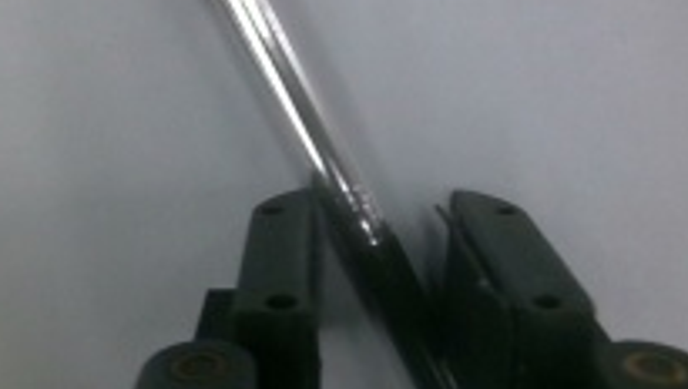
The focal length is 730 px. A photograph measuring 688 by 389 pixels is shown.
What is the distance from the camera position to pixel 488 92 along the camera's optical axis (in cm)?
10.7

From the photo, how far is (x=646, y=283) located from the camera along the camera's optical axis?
112 millimetres

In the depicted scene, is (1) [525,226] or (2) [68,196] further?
(2) [68,196]

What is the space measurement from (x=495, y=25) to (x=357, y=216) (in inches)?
1.32

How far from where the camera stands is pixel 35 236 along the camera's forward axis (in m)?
0.109

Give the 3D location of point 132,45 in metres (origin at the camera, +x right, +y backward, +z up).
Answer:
(-0.031, -0.105, 0.022)

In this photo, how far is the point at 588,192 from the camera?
109mm

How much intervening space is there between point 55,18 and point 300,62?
3.6 cm

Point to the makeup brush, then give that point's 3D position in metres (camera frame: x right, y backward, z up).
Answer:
(286, 85), at (-0.008, -0.106, 0.016)

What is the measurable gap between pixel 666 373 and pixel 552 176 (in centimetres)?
4.8

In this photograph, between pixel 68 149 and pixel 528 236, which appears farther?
pixel 68 149

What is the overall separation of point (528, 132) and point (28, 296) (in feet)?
0.261

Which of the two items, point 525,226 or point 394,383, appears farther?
point 394,383

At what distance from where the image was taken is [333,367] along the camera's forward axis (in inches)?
4.41

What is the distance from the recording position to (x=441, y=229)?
107 mm

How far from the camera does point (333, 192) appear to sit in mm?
106

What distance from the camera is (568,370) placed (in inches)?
2.73

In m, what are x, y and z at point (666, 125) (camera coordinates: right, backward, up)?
(0.047, -0.108, 0.010)
